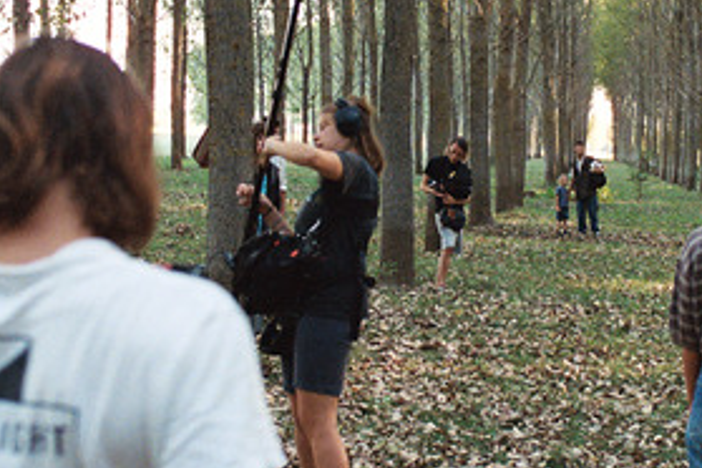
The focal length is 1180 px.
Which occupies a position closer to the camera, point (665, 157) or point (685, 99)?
point (685, 99)

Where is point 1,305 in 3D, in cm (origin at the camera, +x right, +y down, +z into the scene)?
(-47, 9, 167)

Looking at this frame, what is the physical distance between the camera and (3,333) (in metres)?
1.67

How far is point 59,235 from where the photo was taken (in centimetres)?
174

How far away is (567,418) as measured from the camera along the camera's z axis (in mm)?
8853

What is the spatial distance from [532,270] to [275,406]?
9221mm

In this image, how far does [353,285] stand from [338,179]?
505mm

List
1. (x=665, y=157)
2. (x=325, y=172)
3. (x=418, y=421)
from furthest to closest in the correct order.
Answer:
(x=665, y=157) > (x=418, y=421) > (x=325, y=172)

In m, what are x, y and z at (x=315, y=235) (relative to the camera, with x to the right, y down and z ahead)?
(-0.16, 0.00, 5.66)

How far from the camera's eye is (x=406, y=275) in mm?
14812

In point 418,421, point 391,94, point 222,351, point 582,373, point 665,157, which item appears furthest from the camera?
point 665,157

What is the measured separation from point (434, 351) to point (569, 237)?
12526mm

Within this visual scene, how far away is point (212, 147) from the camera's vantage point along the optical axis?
954 cm

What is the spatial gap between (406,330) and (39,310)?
415 inches

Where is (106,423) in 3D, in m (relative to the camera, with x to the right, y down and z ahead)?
(-0.32, 0.25, 1.62)

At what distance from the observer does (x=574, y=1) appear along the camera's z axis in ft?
140

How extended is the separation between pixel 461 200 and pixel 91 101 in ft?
43.6

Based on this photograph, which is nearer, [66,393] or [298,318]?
[66,393]

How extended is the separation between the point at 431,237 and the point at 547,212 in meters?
13.2

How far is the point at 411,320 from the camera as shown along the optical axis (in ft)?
41.6

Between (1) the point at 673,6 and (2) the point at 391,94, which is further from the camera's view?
(1) the point at 673,6

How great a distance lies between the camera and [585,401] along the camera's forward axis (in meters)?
9.37

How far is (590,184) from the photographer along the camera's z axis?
2284 cm
